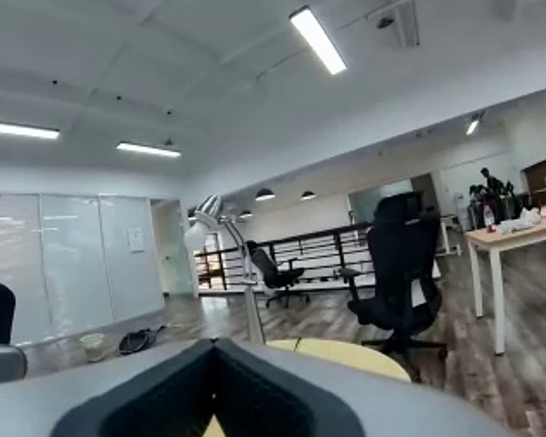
At what distance from the camera does the point at (341, 197) appear?
(A) 6.6 meters
(B) 2.0 meters
(C) 3.0 meters
(D) 4.5 meters
(A)
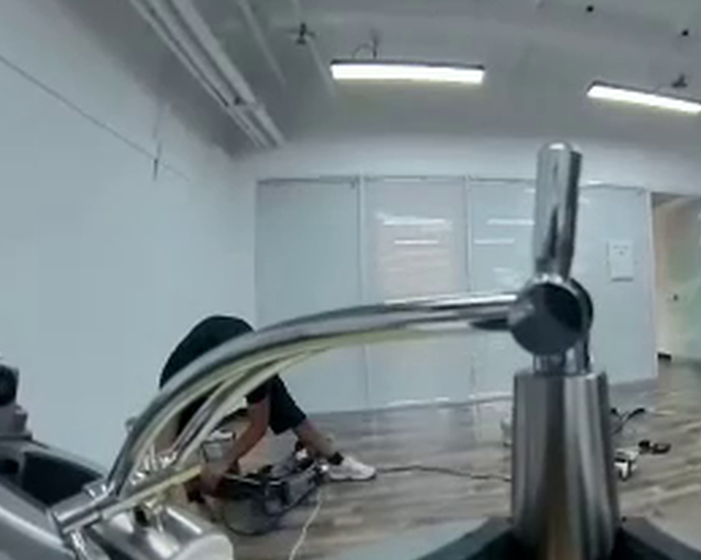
At what distance from the camera does the point at (521, 17) appear?
(A) 2.0 meters
(B) 5.1 meters
(C) 3.2 meters
(C)
